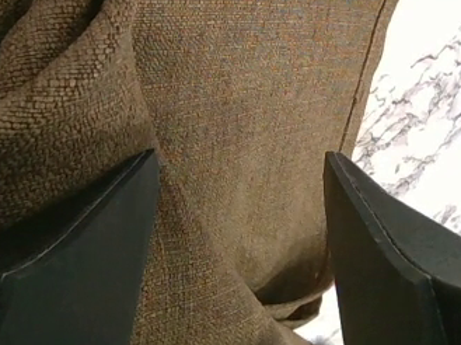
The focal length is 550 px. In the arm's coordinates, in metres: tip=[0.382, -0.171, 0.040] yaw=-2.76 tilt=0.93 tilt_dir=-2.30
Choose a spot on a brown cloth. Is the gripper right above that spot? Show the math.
Brown cloth: pixel (83, 0)
Spot straight below the gripper: (180, 135)
Offset right in the picture ~ -0.029 m
Offset up in the picture ~ 0.051 m
Picture right, in the arm's axes = (cos(yaw), sin(yaw)) = (cos(-2.76), sin(-2.76)) = (-0.928, -0.372)
Picture up, in the arm's axes = (-sin(yaw), cos(yaw)) = (0.372, -0.928)
Move = offset right * picture right + offset up * picture up = -0.029 * (-0.928, -0.372) + 0.051 * (0.372, -0.928) = (0.046, -0.037) m
New position = tip + move = (0.382, -0.171) + (0.046, -0.037) = (0.428, -0.208) m
Distance to move = sqrt(0.046**2 + (-0.037)**2) = 0.059 m
Lined up (within 0.02 m)? 0.059 >= 0.02, so no
